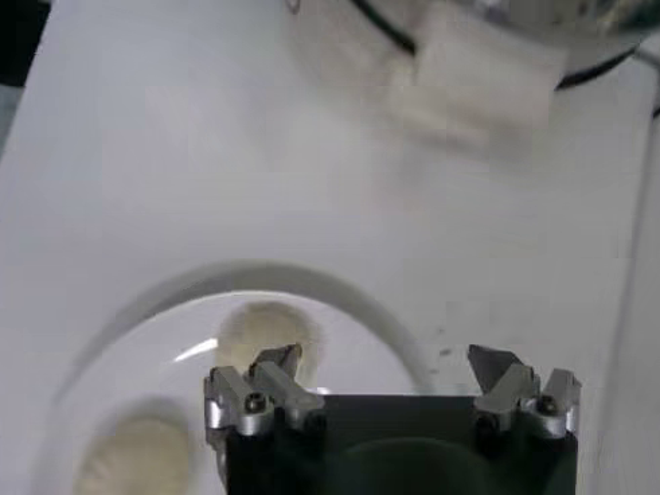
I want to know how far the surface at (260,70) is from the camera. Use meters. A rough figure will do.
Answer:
0.41 meters
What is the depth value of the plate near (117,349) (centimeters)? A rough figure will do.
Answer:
36 centimeters
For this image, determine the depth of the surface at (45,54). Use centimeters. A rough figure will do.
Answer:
39 centimeters
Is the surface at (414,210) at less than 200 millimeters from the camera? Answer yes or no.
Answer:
No
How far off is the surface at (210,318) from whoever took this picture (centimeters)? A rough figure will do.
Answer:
37 centimeters
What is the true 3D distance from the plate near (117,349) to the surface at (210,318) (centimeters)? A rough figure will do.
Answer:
7 centimeters
